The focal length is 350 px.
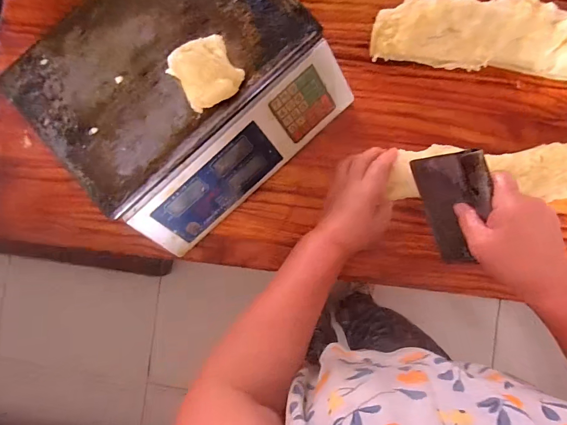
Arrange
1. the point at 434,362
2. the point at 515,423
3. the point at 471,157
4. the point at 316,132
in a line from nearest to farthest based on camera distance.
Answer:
the point at 515,423, the point at 434,362, the point at 471,157, the point at 316,132

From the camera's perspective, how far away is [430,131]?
0.493 m

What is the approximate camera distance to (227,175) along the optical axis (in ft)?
1.554

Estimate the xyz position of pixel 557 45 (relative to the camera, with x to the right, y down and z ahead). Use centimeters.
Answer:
(34.4, -21.0, 43.3)

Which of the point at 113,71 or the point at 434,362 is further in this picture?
the point at 113,71

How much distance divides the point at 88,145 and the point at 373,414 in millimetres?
412

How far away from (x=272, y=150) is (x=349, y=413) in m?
0.337

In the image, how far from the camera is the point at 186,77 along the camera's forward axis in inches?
14.65

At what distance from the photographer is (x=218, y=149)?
1.458 feet

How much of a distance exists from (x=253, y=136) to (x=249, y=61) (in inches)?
3.66

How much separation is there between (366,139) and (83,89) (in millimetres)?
372

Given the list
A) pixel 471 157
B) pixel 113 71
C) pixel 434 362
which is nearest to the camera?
pixel 434 362

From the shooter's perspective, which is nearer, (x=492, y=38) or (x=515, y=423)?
(x=515, y=423)

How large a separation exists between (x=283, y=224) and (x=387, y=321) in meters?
0.390

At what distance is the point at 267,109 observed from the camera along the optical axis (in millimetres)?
443

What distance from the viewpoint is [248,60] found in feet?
1.331

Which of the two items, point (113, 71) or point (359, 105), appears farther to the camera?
point (359, 105)

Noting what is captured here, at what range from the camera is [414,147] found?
49.0 cm

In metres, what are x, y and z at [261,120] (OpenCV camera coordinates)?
(-0.028, -0.119, 0.449)

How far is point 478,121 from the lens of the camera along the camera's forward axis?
491mm

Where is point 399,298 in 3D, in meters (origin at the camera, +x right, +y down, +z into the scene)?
(0.409, 0.302, 1.220)

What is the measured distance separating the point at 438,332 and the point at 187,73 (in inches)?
47.18

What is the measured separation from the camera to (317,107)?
1.545 feet
